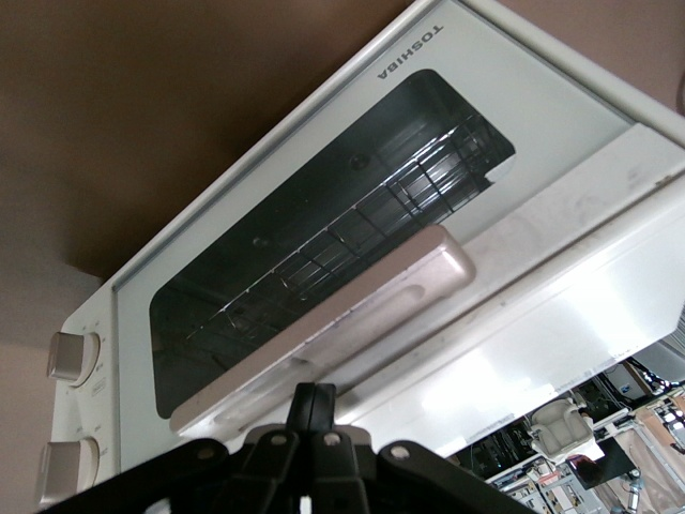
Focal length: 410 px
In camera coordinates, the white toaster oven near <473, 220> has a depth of 163 mm.
